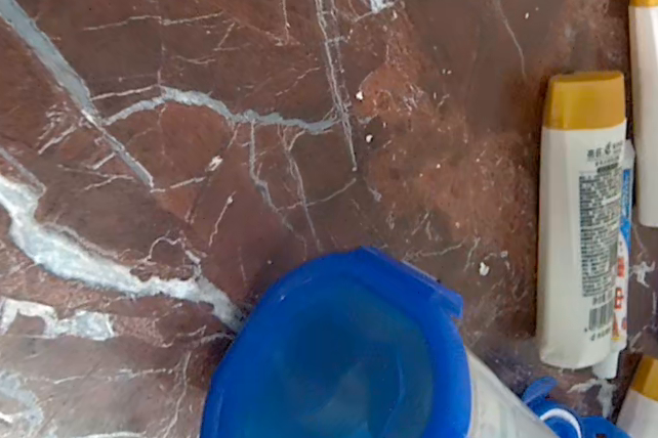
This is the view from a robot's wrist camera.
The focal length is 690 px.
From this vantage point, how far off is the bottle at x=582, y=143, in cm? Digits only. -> 27.9
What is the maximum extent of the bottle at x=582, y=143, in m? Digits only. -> 0.119
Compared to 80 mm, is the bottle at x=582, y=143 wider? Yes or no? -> no
